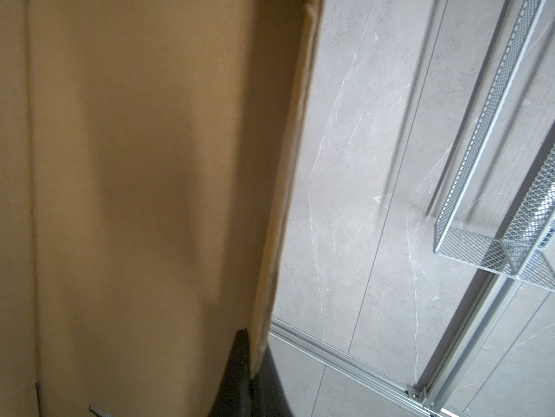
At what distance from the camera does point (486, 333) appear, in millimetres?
483 millimetres
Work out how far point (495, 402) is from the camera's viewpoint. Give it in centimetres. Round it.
54 centimetres
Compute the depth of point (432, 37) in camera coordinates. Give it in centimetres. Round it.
37 centimetres
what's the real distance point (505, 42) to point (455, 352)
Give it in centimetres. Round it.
51 centimetres
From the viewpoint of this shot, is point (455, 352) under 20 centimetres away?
no
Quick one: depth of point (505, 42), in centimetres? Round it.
35 centimetres
